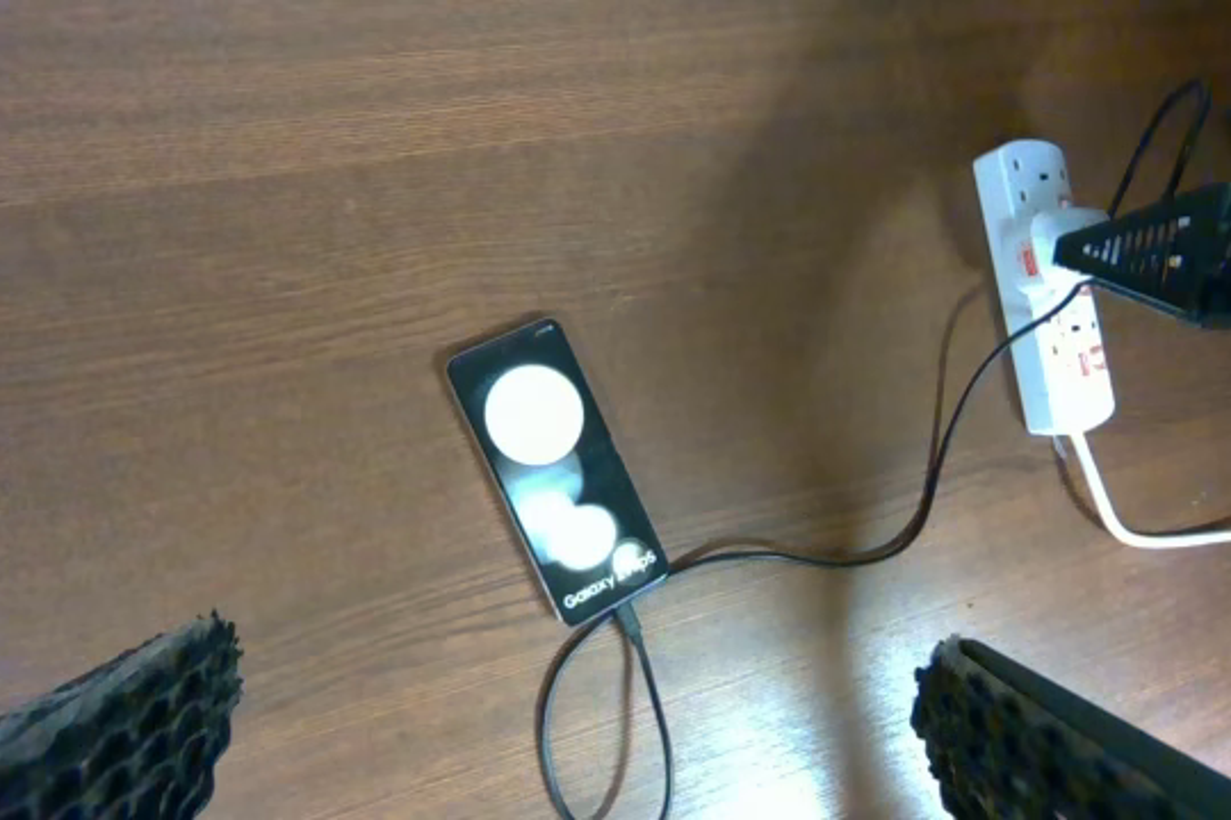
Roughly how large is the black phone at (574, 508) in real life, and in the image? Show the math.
Physical size ≈ 16.5 cm
Opposite edges: (497, 337), (618, 603)
Size in the image = √((618 − 497)² + (603 − 337)²) = 292 px
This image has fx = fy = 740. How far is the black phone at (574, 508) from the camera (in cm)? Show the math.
Distance = focal length × physical size / size in the image = 740 × 16.5 / 292 = 41.8 cm
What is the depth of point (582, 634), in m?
0.426
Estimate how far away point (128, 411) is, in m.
0.367
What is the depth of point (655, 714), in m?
0.436
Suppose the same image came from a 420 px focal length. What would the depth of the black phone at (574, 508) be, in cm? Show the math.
Distance = focal length × physical size / size in the image = 420 × 16.5 / 292 = 23.7 cm
